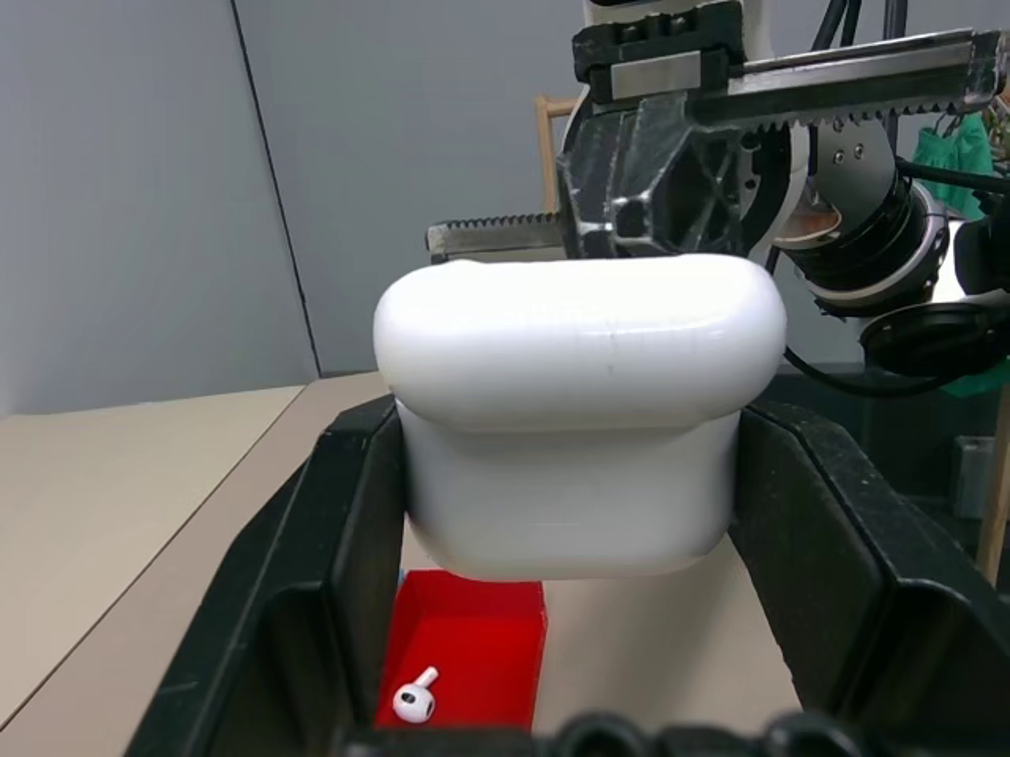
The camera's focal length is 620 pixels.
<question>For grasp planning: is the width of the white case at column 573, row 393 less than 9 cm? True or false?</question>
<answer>True.</answer>
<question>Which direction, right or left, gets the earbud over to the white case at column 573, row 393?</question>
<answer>Right.</answer>
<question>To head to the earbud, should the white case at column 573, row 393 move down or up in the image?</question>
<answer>Down.</answer>
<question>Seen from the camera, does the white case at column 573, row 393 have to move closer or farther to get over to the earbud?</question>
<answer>Farther.</answer>
